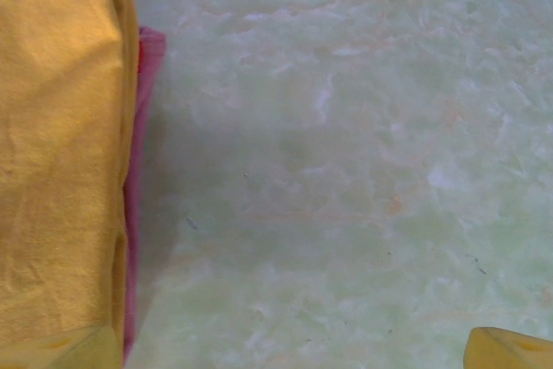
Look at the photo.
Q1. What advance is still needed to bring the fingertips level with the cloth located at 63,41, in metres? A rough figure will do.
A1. 0.10m more.

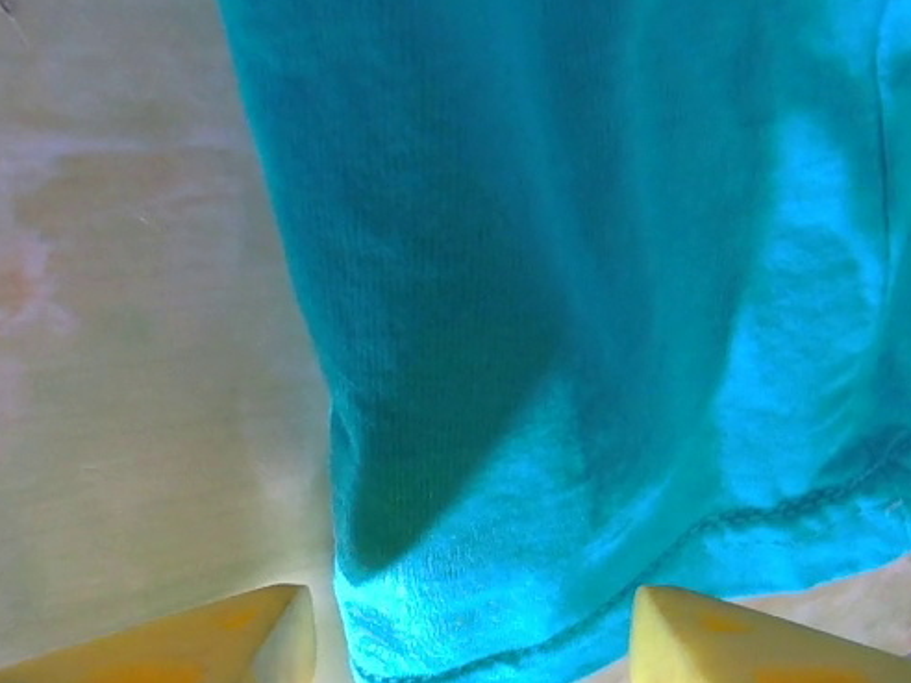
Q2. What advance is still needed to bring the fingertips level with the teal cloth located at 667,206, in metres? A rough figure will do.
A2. 0.02m more.

